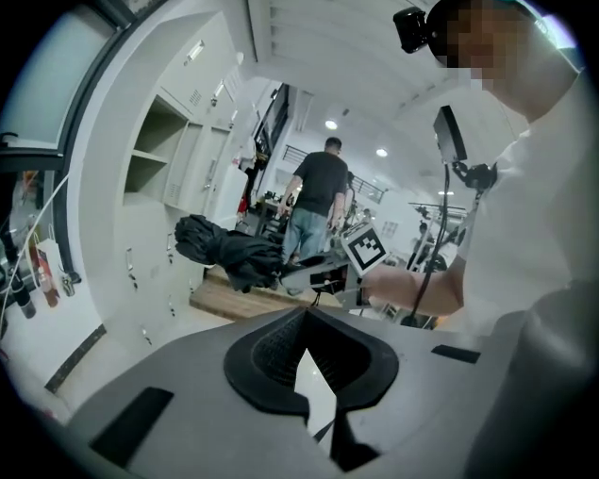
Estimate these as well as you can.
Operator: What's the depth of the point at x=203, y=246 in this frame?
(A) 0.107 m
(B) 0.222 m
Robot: B
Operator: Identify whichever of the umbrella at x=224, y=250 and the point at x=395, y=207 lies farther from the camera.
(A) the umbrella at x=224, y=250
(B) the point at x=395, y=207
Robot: B
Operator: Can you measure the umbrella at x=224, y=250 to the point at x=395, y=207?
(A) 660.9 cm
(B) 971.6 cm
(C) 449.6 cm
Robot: A
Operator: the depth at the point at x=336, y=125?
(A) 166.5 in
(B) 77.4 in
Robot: A
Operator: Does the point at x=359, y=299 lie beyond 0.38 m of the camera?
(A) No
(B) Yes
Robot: A
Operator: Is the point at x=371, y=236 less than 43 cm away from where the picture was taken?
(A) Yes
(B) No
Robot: A
